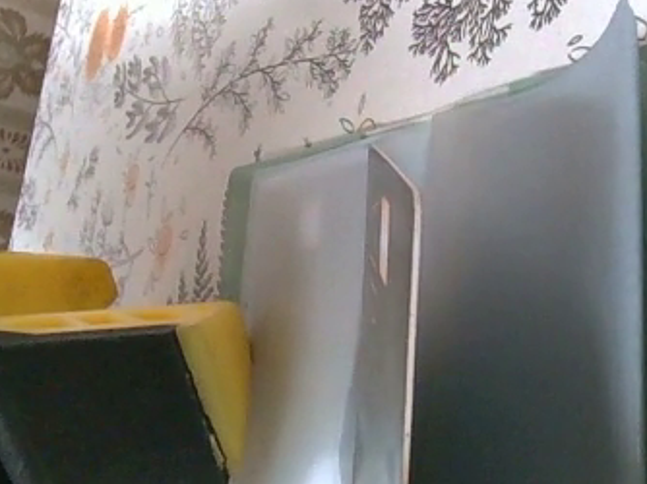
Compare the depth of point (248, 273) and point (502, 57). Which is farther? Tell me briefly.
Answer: Point (248, 273) lies farther out.
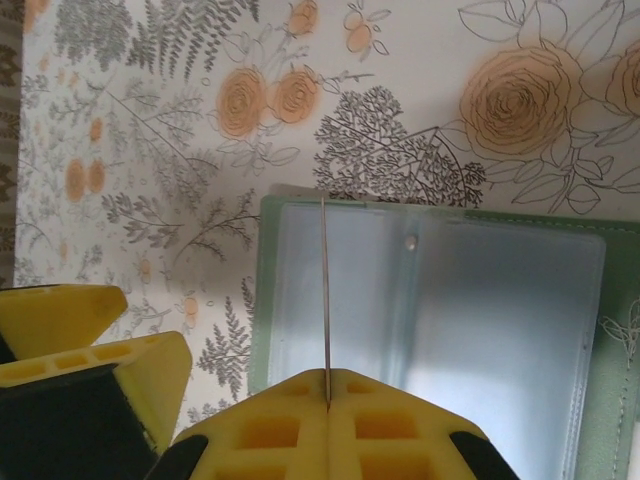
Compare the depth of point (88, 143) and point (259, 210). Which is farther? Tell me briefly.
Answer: Point (88, 143) lies farther out.
